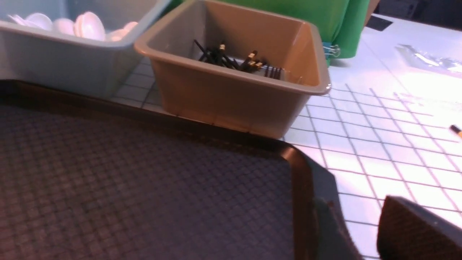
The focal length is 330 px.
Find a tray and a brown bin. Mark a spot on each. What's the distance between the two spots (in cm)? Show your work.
Tray: pixel (134, 183), depth ≈ 30.7 cm
Brown bin: pixel (243, 101), depth ≈ 38.1 cm
Offset in the image plane ≈ 13.3 cm
Depth offset = 38.1 - 30.7 = 7.4 cm
Total distance = sqrt(offset in the image plane^2 + depth offset^2) = sqrt(13.3^2 + 7.4^2) = 15.2 cm
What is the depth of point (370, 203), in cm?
35.2
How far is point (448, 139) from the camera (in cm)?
50.2
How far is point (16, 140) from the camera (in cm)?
32.8
